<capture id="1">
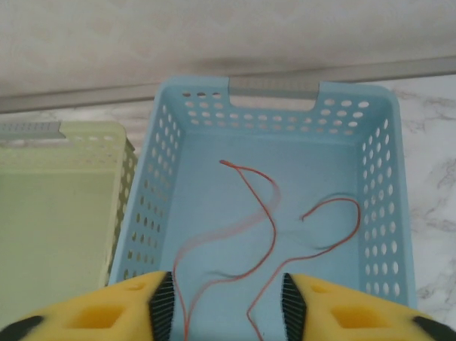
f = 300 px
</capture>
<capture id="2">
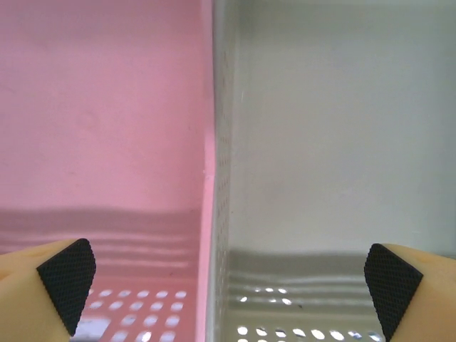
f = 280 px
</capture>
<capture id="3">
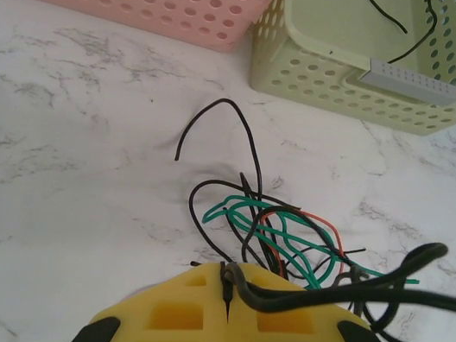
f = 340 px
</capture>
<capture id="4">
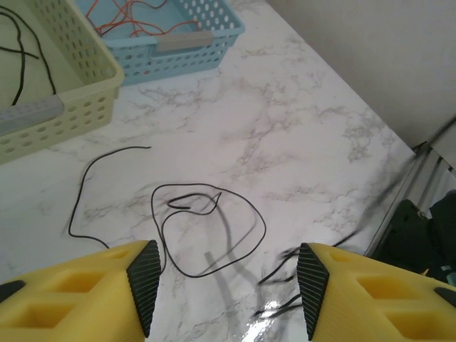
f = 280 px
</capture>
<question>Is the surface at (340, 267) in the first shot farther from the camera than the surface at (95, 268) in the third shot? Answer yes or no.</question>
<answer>yes</answer>
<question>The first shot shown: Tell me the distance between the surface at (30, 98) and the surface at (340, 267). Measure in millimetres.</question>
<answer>441</answer>
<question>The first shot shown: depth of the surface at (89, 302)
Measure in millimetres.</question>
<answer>71</answer>
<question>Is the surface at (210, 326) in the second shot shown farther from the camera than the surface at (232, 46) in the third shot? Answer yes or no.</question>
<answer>no</answer>
